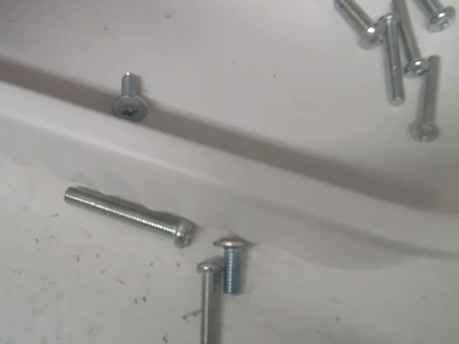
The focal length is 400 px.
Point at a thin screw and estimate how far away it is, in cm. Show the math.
Location: (163, 222)
Opposite edges: (70, 188), (192, 237)
Apparent size = √((192 - 70)² + (237 - 188)²) = 131 px
Real size ≈ 4.5 cm
Depth = focal length · real size / apparent size = 400 · 4.5 / 131 = 13.7 cm
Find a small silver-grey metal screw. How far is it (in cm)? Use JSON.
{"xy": [442, 13], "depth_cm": 15.3}
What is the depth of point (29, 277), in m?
0.129
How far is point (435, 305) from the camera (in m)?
0.126
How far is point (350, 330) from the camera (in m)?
0.123
